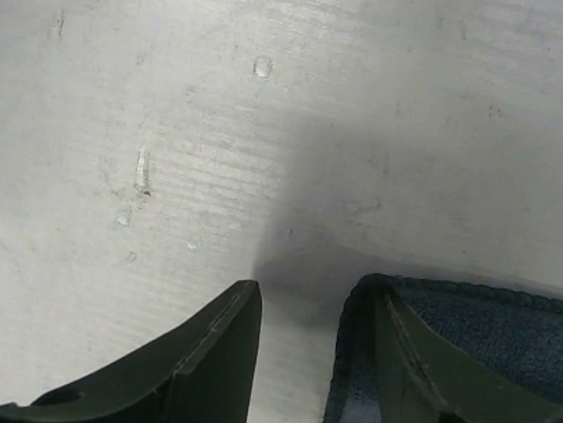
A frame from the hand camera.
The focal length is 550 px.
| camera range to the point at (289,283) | 6.1 inches |
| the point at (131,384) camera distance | 3.2 inches |
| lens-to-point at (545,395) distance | 5.8 inches |
